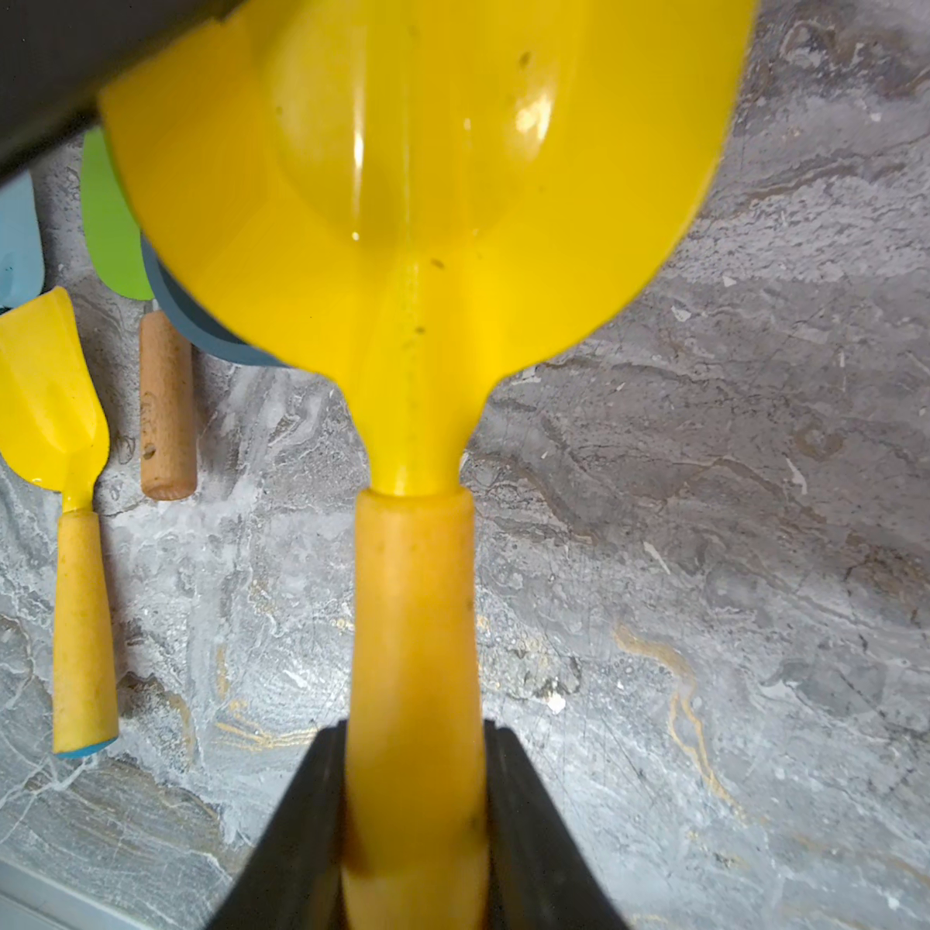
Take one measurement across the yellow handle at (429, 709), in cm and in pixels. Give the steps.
True size: about 1.7 cm
Edges: (350, 709), (480, 709)
Apparent size = 480 - 350 = 130 px
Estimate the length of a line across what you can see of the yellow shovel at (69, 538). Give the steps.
True size: about 19.7 cm
Edges: (17, 308), (114, 737)
Apparent size = sqrt((114 - 17)^2 + (737 - 308)^2) = 440 px
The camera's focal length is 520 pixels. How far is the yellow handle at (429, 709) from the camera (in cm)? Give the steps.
Depth = focal length * true size / apparent size = 520 * 1.7 / 130 = 6.8 cm
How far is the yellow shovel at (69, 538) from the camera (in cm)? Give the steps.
Depth = focal length * true size / apparent size = 520 * 19.7 / 440 = 23.3 cm
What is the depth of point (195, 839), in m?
0.24
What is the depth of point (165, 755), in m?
0.25
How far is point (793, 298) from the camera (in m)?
0.19
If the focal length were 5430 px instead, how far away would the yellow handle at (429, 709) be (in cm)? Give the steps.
Depth = focal length * true size / apparent size = 5430 * 1.7 / 130 = 71.0 cm
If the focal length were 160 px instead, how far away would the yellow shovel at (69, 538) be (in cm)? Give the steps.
Depth = focal length * true size / apparent size = 160 * 19.7 / 440 = 7.2 cm
